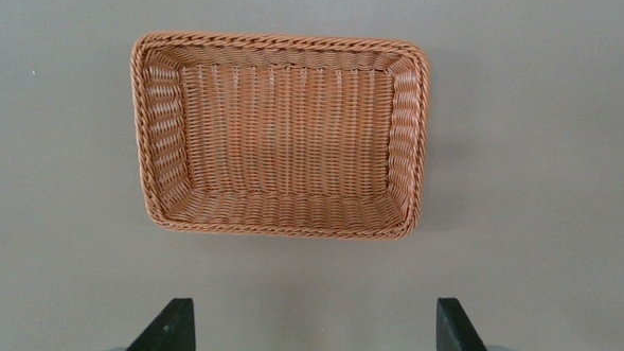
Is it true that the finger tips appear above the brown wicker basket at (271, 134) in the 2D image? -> no
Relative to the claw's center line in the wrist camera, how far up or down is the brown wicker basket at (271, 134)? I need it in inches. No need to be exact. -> up: 2 in
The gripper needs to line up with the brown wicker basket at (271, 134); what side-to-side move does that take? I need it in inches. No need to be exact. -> left: 3 in
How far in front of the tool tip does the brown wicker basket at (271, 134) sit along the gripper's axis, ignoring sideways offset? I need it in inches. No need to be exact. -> roughly 16 in
